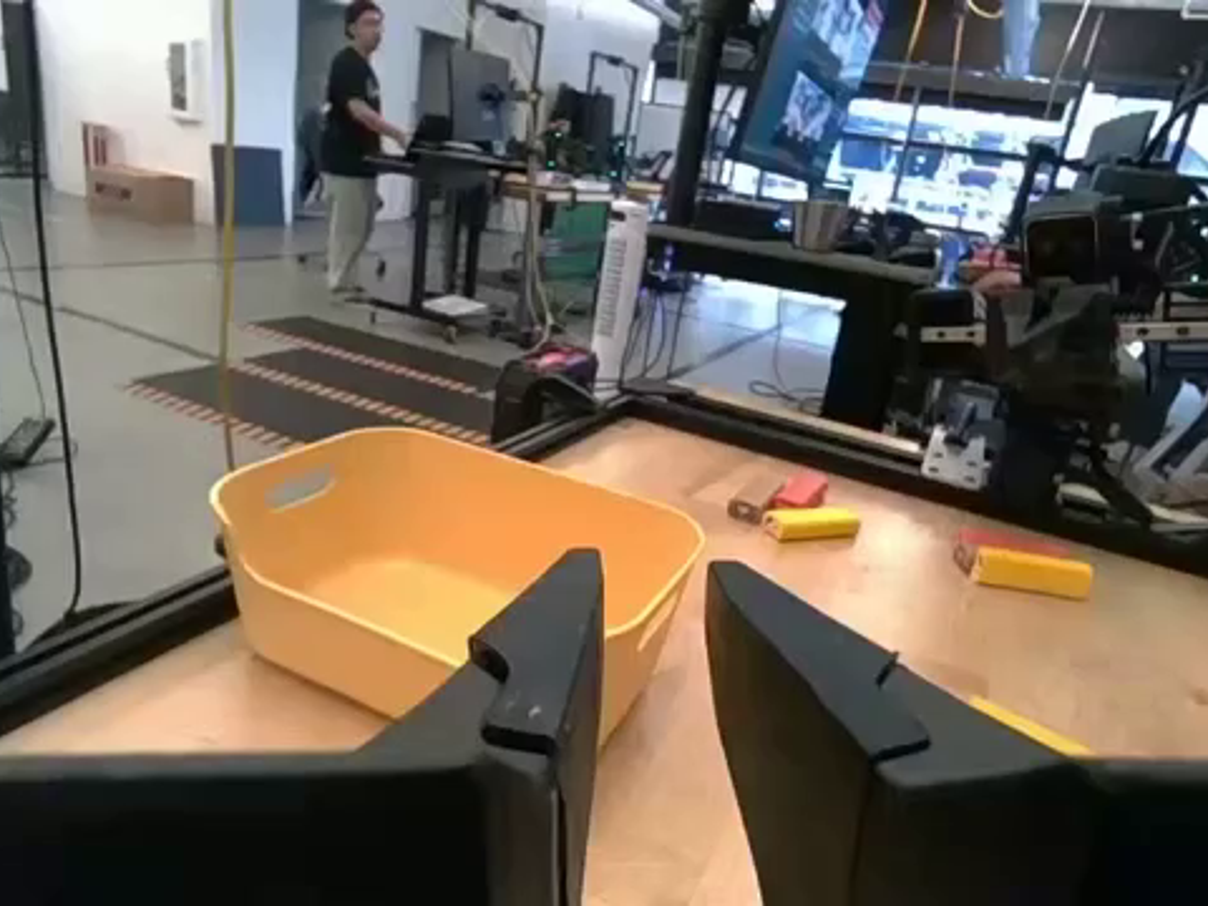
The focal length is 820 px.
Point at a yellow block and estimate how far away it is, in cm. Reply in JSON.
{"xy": [1020, 570], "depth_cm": 56.0}
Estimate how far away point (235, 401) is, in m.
3.124
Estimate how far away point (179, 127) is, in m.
5.453
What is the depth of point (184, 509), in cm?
226.4
